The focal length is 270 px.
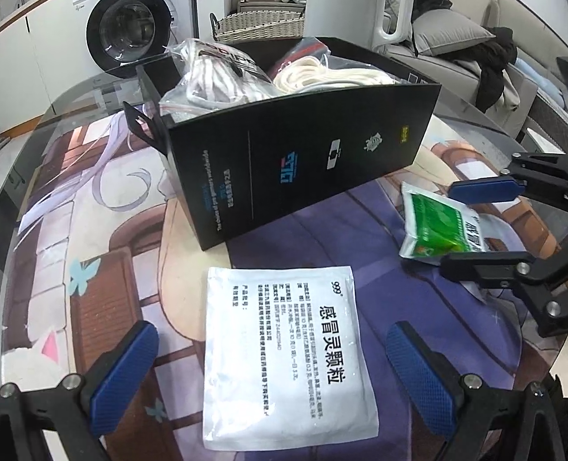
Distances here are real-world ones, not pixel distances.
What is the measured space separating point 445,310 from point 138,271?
166mm

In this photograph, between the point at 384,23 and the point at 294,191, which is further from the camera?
the point at 384,23

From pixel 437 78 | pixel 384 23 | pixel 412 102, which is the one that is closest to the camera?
pixel 412 102

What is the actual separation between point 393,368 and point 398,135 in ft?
0.446

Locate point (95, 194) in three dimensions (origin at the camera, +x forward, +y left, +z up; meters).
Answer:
(0.165, 0.138, 0.028)

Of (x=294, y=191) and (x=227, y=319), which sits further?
(x=294, y=191)

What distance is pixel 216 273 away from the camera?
126mm

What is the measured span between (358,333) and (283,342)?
0.035m

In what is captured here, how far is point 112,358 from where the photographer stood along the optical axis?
2.80 inches

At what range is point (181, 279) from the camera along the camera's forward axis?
12.8cm

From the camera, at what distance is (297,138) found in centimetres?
11.8

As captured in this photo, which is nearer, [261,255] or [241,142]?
[241,142]

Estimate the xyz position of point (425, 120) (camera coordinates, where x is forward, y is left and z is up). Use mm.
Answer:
(162, -100, 78)

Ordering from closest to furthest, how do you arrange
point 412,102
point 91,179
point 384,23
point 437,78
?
point 412,102, point 91,179, point 384,23, point 437,78

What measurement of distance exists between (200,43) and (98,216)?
0.423 ft

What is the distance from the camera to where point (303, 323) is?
11.3 centimetres

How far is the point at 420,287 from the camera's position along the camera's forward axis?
0.132 m

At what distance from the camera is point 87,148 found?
205mm

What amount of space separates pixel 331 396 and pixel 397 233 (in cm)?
10.2

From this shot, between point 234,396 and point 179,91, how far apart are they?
0.129 meters

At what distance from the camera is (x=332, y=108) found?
115 mm

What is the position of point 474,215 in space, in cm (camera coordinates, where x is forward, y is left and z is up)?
(16.2, -13.8, 1.2)

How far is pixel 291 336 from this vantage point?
10.9 centimetres
